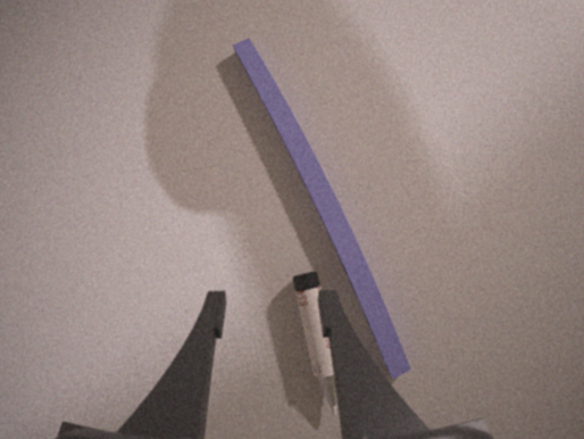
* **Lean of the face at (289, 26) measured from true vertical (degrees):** 90 deg
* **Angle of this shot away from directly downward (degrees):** 7 deg
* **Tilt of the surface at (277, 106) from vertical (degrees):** 90 deg
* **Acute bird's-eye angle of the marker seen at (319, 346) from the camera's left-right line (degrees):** 77 deg
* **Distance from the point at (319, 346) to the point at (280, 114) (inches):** 5 inches
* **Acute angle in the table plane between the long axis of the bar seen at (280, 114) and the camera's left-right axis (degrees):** 65 deg
